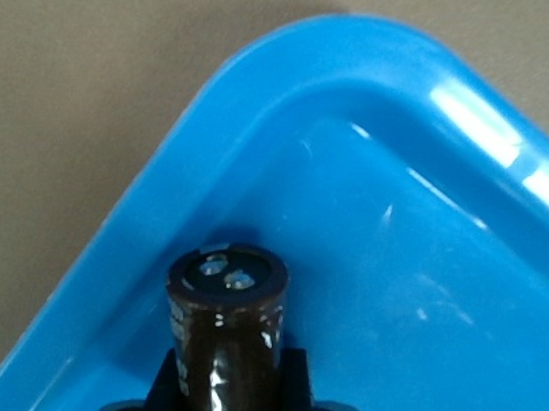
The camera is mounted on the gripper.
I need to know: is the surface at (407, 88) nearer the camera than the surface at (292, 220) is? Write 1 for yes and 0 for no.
1
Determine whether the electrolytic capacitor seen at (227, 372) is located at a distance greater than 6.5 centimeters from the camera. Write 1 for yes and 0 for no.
1
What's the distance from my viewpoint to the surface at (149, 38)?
It's roughly 13.2 centimeters from the lens.
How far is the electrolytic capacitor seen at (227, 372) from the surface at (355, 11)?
Just about 9.2 centimeters.
